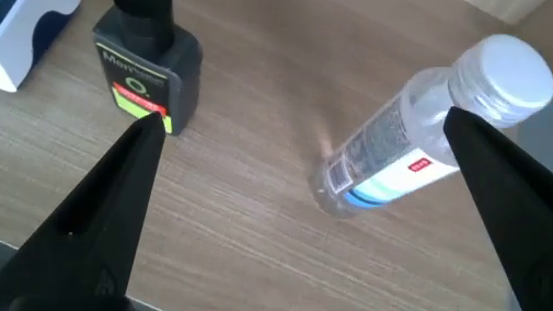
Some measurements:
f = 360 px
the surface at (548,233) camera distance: 7.8 cm
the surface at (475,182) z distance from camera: 10.3 cm
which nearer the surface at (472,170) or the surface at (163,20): The surface at (472,170)
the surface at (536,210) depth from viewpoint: 8.1 cm
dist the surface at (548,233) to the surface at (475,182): 2.7 cm
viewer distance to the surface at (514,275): 9.0 cm
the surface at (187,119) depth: 32.3 cm
